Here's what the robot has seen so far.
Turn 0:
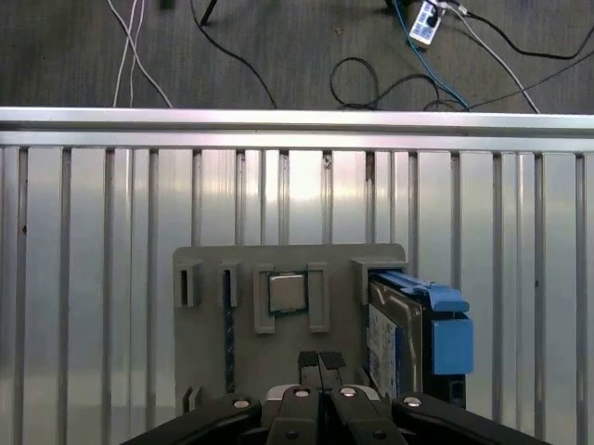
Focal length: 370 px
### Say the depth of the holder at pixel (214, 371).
32.5 centimeters

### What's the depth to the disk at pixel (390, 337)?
23.6 centimeters

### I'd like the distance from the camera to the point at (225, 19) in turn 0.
119.2 centimeters

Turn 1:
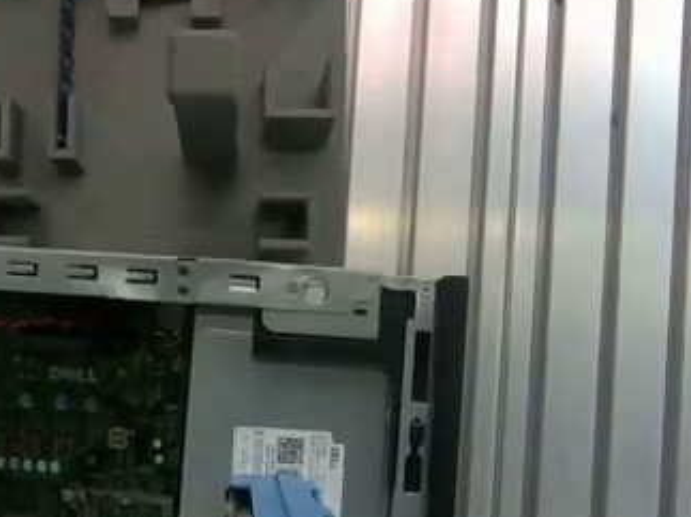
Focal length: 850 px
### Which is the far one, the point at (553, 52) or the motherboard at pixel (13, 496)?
the point at (553, 52)

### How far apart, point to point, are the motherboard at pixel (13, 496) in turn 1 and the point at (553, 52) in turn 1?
40.2 centimeters

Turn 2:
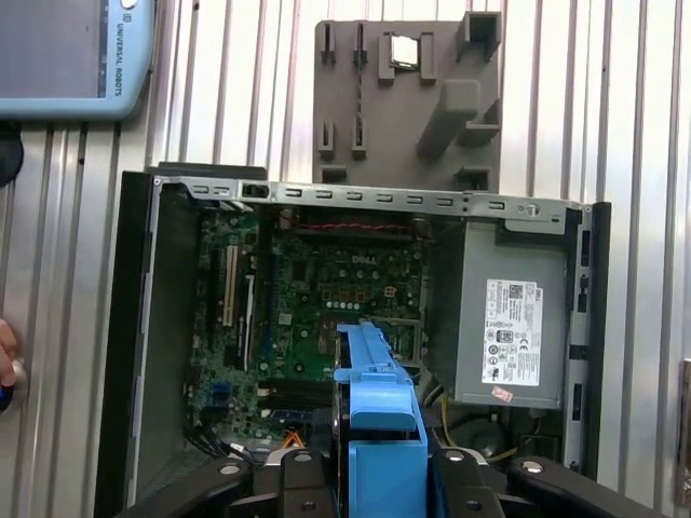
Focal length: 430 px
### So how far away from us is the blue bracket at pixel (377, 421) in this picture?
12.1 centimeters

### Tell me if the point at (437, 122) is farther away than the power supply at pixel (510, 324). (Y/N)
Y

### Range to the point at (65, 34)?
47.0 centimeters

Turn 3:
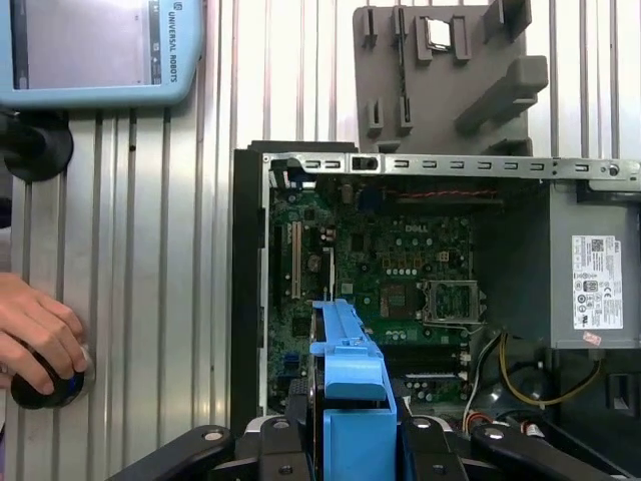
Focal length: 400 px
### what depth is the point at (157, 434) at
46.2 centimeters

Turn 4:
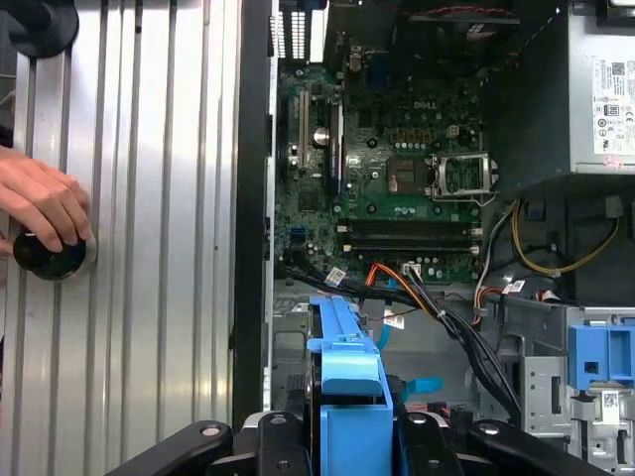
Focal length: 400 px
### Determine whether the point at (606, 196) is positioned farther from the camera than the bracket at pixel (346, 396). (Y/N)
Y

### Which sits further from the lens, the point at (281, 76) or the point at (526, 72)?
the point at (281, 76)

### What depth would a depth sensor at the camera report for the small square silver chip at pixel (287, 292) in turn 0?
31.9 centimeters

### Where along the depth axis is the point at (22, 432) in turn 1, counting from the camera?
43.7 centimeters

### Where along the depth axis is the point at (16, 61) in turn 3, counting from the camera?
44.0 centimeters

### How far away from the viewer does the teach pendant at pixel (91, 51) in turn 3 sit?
44.3 centimeters

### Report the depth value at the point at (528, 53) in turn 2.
49.1 centimeters

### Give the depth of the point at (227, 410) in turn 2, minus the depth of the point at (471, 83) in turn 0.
-75.3 centimeters

